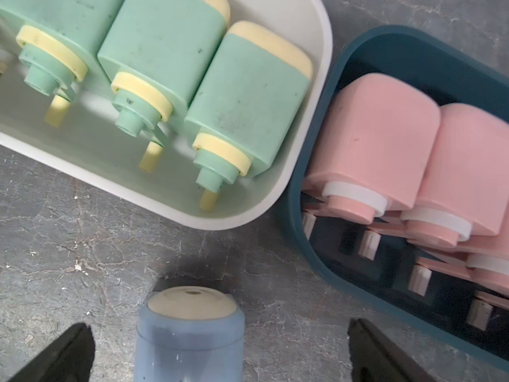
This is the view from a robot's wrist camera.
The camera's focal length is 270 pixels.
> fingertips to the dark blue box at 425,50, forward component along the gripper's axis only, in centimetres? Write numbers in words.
fourteen centimetres
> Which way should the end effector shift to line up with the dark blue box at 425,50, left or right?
right
